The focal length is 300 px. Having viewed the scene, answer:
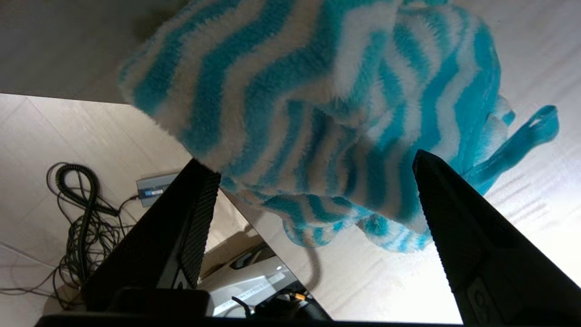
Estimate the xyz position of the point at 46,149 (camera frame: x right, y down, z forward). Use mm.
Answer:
(-809, -61, 963)

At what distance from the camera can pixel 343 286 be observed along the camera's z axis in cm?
25.7

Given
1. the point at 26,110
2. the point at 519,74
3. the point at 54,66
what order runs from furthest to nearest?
1. the point at 26,110
2. the point at 519,74
3. the point at 54,66

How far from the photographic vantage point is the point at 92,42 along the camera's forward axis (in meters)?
0.145

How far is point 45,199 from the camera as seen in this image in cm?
100.0

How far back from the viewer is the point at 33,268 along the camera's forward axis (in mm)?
1058

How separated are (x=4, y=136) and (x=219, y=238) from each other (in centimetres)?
78.4

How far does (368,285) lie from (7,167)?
1270mm

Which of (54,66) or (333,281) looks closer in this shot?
(54,66)

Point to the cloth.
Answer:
(318, 105)

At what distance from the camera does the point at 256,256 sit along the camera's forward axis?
814 millimetres

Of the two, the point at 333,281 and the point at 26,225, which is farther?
the point at 26,225

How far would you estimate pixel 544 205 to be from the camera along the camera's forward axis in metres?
0.237

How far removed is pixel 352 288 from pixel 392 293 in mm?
35

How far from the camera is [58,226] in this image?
1.015m

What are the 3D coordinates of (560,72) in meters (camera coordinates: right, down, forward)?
(0.202, -0.071, 0.220)

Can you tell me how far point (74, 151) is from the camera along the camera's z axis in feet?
3.131

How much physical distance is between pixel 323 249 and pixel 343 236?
20mm
